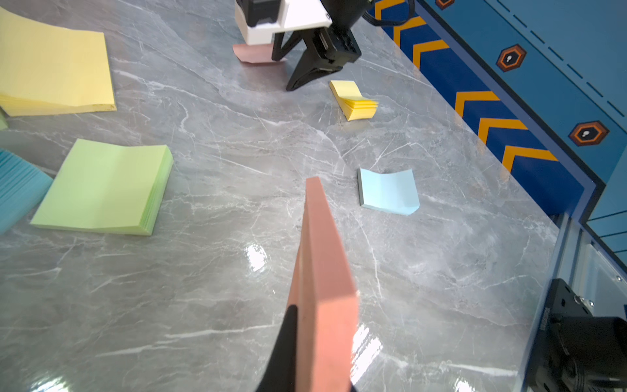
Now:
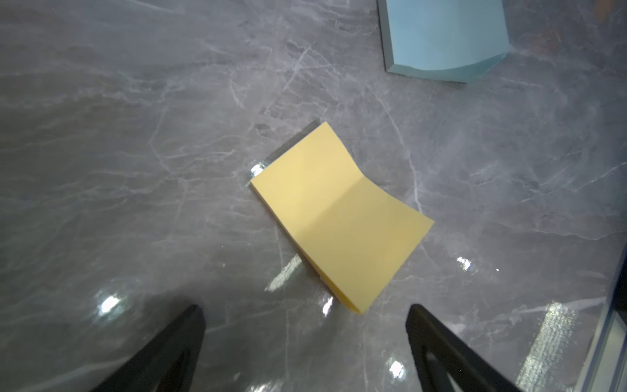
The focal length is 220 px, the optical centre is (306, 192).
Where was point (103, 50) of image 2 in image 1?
[239, 188]
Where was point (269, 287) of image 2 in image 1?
hidden
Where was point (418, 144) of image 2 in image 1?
[378, 245]
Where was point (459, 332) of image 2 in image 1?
[403, 367]
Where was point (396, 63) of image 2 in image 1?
[365, 203]
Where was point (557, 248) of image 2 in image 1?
[473, 325]
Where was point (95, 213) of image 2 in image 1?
[224, 257]
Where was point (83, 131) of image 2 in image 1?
[226, 220]
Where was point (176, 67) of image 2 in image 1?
[265, 197]
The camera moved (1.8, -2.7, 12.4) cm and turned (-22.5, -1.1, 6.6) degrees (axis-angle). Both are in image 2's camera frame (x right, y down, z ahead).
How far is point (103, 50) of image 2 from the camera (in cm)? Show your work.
Match in image 1: (239, 188)
Lens distortion: small, but non-square pixels can throw off triangulation
Estimated depth ≈ 10.0 cm
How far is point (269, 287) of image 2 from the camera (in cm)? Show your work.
Match in image 1: hidden, so can't triangulate
Estimated depth ≈ 10.9 cm
